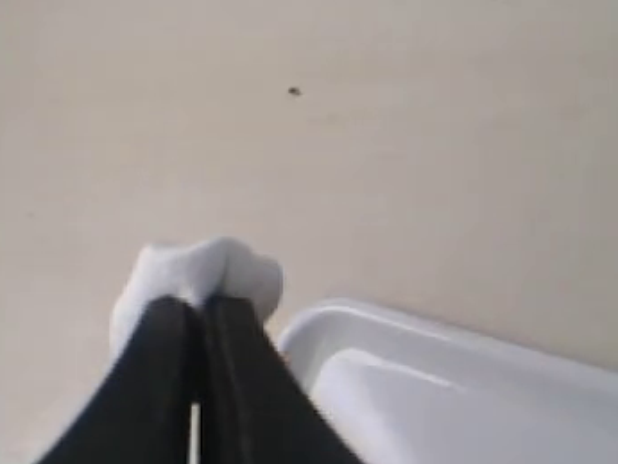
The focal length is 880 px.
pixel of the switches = no switches visible
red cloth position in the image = no red cloth in this image
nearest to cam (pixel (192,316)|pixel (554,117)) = pixel (192,316)
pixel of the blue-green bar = not in frame
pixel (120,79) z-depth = 51.8 cm
